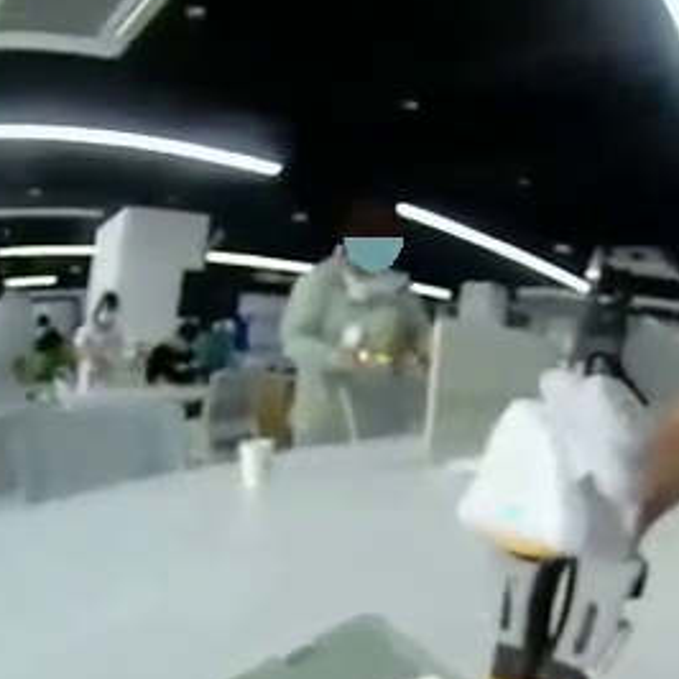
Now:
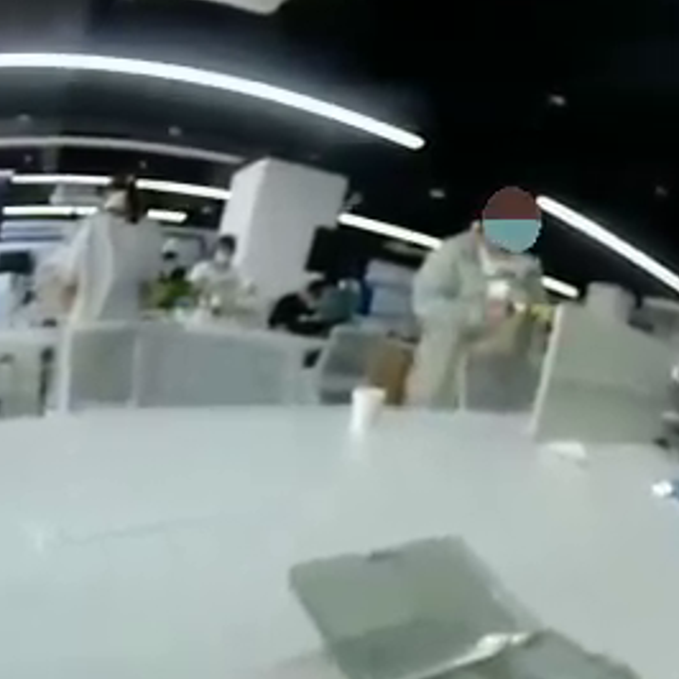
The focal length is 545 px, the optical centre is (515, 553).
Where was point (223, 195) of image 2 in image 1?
[89, 251]
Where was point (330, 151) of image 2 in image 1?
[189, 191]
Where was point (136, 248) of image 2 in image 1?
[7, 324]
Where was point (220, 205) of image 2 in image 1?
[87, 262]
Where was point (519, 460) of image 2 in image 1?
[418, 495]
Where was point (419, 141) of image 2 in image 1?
[277, 167]
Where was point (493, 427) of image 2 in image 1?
[388, 458]
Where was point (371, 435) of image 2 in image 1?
[265, 497]
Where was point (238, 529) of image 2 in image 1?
[148, 634]
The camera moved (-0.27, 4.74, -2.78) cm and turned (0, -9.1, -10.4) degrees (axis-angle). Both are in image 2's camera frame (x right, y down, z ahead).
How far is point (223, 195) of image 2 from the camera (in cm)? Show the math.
Same point in image 1: (89, 251)
Lens distortion: too large to triangulate
Depth ≈ 443.8 cm
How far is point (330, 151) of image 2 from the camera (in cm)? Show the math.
Same point in image 1: (189, 191)
Lens distortion: too large to triangulate
Depth ≈ 414.1 cm
